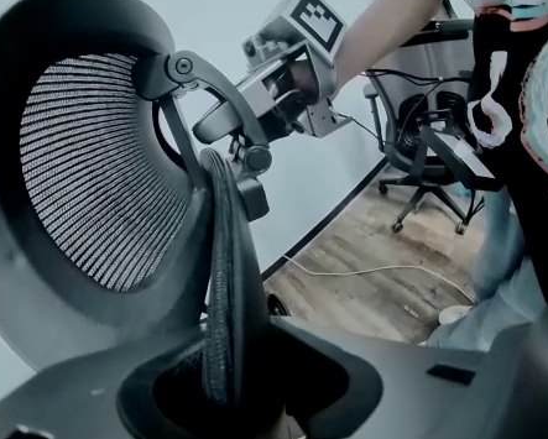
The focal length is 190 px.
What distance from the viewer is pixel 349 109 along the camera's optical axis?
1147mm

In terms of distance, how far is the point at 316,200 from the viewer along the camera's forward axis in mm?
1243

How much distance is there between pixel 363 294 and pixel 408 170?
672 millimetres

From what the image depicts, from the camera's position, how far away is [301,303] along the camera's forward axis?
3.416ft

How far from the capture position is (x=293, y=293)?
3.627 feet

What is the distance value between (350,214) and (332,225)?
6.31 inches

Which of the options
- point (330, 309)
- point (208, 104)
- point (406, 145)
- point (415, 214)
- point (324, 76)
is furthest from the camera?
point (415, 214)

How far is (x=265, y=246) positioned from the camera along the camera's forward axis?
45.70 inches

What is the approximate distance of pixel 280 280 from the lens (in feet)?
3.964

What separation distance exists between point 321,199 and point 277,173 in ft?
1.289

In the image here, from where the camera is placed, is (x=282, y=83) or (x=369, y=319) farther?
(x=369, y=319)

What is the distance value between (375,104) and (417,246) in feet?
2.729

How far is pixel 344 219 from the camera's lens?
1336 millimetres

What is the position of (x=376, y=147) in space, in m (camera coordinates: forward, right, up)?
(1.401, 0.834, 0.575)

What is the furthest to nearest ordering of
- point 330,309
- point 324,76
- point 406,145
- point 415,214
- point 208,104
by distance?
point 415,214, point 330,309, point 406,145, point 208,104, point 324,76

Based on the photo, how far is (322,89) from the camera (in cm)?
17.4

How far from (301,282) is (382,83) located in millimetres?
1103

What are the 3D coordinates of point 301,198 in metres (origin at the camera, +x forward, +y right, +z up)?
(1.177, 0.172, 0.132)

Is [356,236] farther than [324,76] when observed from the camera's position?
Yes

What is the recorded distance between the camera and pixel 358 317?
86.1 centimetres

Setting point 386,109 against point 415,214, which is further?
point 415,214

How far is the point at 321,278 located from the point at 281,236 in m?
0.358

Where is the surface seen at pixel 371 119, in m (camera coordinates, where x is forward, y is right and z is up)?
(1.281, 0.754, 0.755)
